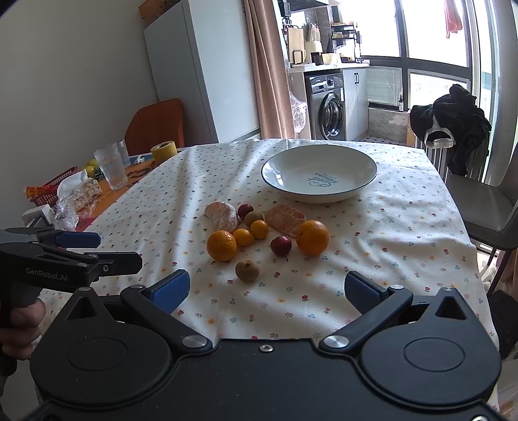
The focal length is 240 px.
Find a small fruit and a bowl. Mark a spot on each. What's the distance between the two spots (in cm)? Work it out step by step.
Small fruit: pixel (281, 245), depth: about 29.8 cm
Bowl: pixel (366, 162), depth: about 42.0 cm
Difference in the image plane: about 21.7 cm
Depth difference = 42.0 - 29.8 = 12.2 cm
Total distance = sqrt(difference in the image plane^2 + depth difference^2) = sqrt(21.7^2 + 12.2^2) = 24.9 cm
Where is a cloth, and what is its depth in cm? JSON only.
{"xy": [405, 227], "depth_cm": 30.8}
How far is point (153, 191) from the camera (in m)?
0.527
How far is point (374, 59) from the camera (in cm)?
218.2
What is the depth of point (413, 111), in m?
1.022
